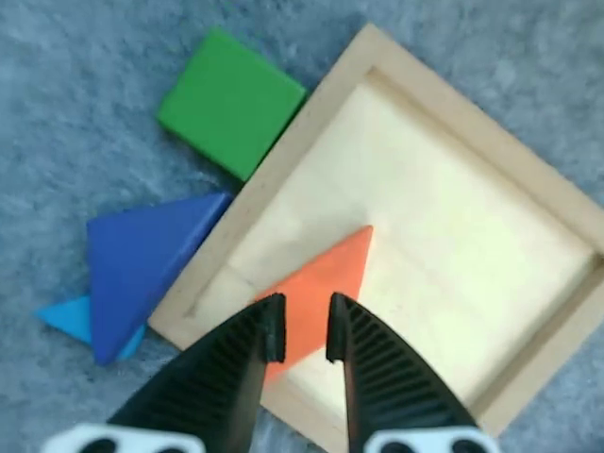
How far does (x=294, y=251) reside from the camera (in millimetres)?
146

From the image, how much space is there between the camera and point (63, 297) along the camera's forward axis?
151 millimetres

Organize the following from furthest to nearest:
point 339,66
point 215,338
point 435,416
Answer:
point 339,66
point 215,338
point 435,416

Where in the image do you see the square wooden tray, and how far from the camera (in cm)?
(272, 176), 13.6 cm

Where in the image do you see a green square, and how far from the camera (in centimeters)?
(231, 101), 13.3 centimeters

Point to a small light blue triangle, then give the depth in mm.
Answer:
(66, 316), 142 mm

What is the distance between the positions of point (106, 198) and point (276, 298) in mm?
74

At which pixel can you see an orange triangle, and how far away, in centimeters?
[326,274], 14.2 centimeters

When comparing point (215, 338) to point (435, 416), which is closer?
point (435, 416)

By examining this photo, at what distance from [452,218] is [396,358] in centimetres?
6.5

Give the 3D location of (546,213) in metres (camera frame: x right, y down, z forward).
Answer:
(0.079, -0.004, 0.144)

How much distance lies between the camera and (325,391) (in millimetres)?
153

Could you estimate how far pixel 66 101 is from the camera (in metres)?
0.142

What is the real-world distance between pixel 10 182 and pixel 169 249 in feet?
0.206

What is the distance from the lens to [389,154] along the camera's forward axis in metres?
0.142

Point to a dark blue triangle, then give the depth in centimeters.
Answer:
(142, 263), 13.5 centimeters

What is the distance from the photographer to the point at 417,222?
145mm

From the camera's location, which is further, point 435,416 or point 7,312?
point 7,312

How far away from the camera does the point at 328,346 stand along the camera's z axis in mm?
116

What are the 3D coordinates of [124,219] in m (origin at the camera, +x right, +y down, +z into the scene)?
(-0.060, -0.002, 0.136)

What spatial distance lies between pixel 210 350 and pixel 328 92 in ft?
0.274

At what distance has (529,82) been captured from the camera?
0.462ft
